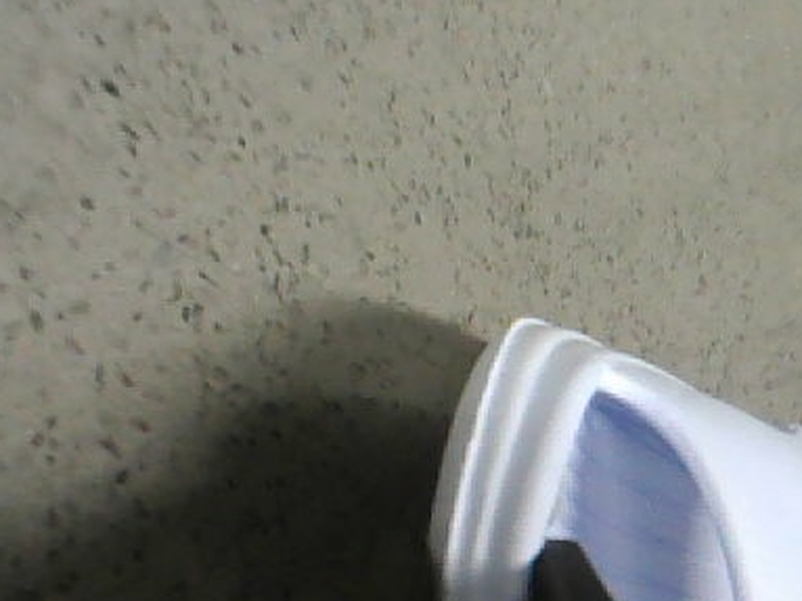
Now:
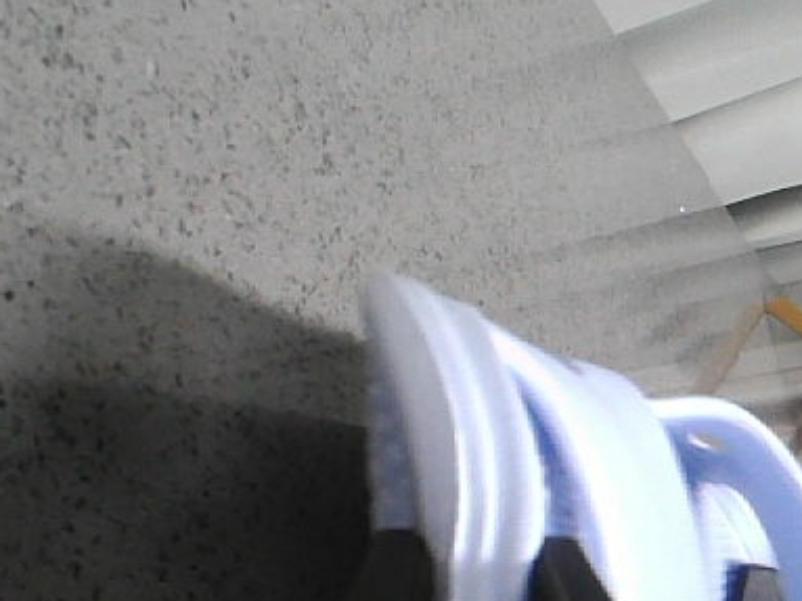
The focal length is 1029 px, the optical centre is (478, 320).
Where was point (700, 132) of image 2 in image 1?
out of view
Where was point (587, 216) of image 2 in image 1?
out of view
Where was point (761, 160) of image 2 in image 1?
out of view
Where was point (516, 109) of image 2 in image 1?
out of view
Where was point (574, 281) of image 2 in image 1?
out of view
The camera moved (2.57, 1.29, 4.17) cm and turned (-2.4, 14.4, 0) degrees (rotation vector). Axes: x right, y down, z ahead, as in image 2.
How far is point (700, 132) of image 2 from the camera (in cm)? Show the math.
Same point in image 1: out of view, so can't triangulate
Depth by eye ≈ 77.1 cm
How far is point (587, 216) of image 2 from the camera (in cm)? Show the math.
Same point in image 1: out of view, so can't triangulate
Depth by eye ≈ 48.7 cm
